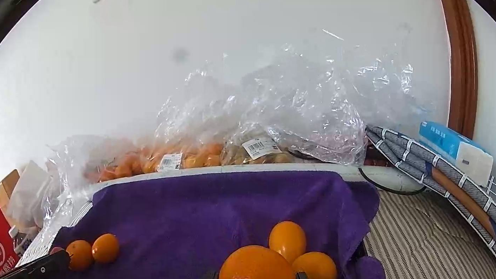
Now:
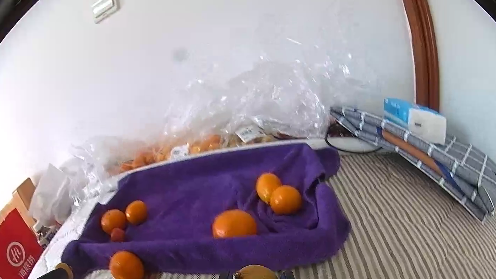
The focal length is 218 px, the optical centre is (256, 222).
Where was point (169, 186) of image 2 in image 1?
[152, 211]
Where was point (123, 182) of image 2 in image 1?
[99, 197]
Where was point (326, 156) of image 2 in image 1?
[362, 194]
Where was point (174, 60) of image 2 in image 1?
[176, 48]
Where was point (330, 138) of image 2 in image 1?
[364, 167]
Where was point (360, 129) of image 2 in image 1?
[403, 159]
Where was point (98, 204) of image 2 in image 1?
[63, 228]
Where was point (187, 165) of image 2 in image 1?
[178, 183]
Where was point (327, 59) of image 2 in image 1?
[376, 63]
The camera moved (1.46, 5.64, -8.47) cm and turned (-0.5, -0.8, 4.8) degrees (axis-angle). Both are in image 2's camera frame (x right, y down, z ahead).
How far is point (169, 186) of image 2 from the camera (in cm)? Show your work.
Match in image 1: (152, 211)
Lens distortion: too large to triangulate
Depth ≈ 35.4 cm
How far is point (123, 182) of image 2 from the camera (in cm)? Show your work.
Match in image 1: (99, 197)
Lens distortion: too large to triangulate
Depth ≈ 35.4 cm
